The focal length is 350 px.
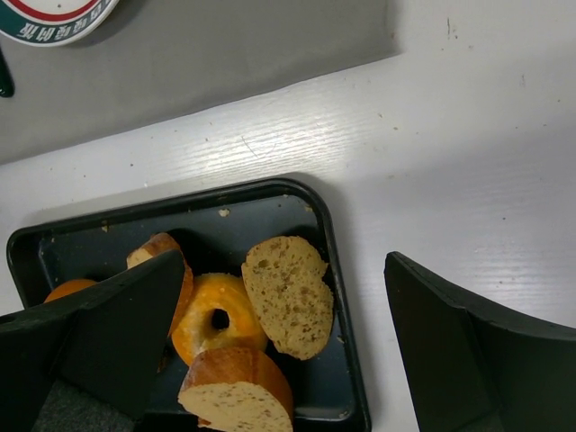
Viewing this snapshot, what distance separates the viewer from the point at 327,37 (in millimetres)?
229

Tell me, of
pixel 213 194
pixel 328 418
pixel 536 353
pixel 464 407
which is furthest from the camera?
pixel 328 418

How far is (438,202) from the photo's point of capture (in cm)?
24.5

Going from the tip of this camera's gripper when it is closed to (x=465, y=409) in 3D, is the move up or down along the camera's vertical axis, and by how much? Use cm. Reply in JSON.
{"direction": "down", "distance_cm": 2.5}

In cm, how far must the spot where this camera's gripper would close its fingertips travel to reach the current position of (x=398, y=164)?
13.6

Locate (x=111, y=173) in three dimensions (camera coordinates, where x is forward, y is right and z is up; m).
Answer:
(0.321, -0.169, 0.037)

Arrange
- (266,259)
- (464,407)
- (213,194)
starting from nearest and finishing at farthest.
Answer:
(464,407) < (266,259) < (213,194)

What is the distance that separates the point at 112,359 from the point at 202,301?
19.1 centimetres

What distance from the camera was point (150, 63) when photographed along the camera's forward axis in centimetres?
27.2

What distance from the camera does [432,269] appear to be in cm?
25.8

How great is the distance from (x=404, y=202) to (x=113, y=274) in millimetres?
284

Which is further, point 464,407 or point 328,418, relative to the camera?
point 328,418

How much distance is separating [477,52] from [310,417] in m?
0.320

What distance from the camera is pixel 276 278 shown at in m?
0.256

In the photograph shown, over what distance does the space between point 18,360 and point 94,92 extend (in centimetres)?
29.0

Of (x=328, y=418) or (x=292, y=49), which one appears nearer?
(x=292, y=49)

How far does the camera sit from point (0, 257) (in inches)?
15.45

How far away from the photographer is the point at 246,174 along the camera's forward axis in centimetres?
28.2

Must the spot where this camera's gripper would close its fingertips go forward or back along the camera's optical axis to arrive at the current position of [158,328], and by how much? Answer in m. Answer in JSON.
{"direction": "back", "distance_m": 0.025}

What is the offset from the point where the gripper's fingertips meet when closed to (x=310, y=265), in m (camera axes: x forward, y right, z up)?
(0.114, 0.017, -0.020)

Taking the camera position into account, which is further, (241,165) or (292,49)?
(241,165)

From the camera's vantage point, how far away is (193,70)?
263mm

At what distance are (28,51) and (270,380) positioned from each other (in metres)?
0.344

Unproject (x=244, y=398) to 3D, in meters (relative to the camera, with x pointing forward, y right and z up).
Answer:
(0.262, -0.039, -0.138)

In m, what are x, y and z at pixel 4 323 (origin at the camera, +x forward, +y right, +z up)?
(0.071, -0.060, -0.023)

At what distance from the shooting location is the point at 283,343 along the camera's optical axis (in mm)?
271

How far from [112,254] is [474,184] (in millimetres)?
322
